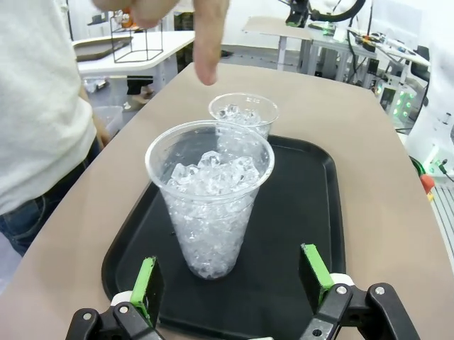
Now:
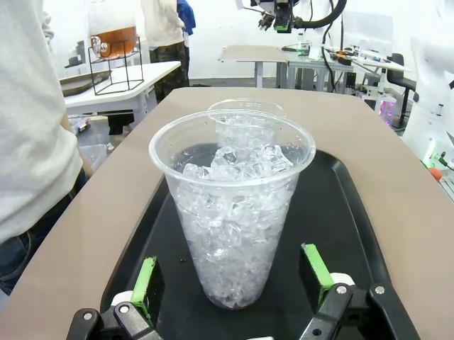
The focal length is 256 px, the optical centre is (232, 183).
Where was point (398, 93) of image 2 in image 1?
[420, 85]
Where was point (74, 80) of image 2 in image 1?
[95, 43]
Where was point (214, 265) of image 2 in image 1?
[191, 244]
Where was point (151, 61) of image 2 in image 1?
[175, 26]
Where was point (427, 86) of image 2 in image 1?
[438, 93]
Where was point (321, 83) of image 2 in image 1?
[343, 65]
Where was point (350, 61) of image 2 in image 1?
[374, 48]
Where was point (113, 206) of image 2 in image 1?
[121, 178]
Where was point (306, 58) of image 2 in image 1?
[331, 39]
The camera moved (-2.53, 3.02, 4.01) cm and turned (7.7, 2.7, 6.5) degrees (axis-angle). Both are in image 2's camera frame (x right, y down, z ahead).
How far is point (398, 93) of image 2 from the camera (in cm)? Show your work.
In image 1: (420, 85)
Lens distortion: too large to triangulate
Depth ≈ 314.3 cm
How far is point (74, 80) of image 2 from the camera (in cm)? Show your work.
In image 1: (95, 43)
Lens distortion: too large to triangulate
Depth ≈ 95.9 cm
